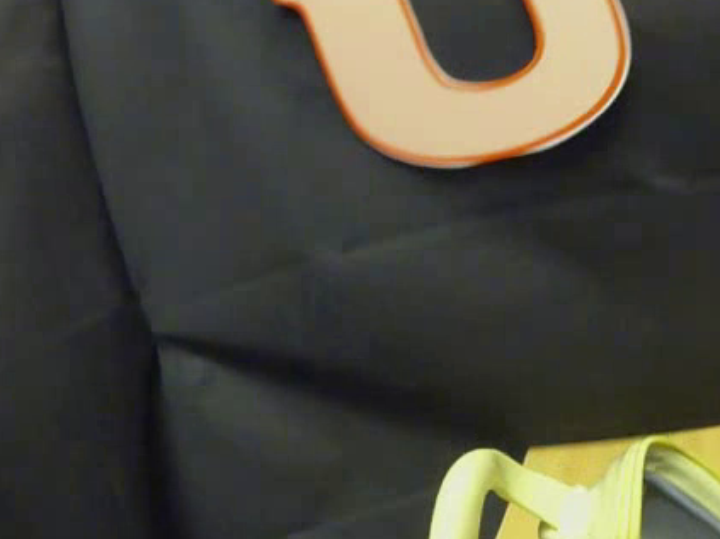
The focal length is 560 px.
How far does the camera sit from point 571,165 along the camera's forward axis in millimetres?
497

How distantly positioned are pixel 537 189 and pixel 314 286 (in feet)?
0.883

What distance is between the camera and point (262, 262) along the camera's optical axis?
0.617 metres

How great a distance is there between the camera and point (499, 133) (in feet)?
1.618

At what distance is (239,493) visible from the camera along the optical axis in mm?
551

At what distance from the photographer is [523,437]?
2.008ft

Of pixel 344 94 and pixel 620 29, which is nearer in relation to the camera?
pixel 620 29

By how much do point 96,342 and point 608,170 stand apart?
1.790ft

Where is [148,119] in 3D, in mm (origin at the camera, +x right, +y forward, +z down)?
(-263, 619, -216)

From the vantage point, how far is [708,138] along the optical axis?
43.2cm

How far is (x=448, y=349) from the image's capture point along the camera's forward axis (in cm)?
60.0

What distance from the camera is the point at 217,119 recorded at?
1.995ft

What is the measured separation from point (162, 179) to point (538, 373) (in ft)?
1.690

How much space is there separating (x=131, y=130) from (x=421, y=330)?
1.469 ft

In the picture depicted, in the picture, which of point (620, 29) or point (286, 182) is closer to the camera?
point (620, 29)

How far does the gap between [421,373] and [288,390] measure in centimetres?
15.5

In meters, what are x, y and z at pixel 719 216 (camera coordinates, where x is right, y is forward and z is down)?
(0.347, 0.453, -0.074)

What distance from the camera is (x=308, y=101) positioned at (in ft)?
1.854

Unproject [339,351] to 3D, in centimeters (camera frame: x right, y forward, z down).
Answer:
(-2.4, 60.5, 10.3)

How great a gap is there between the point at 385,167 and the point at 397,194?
3.5 cm
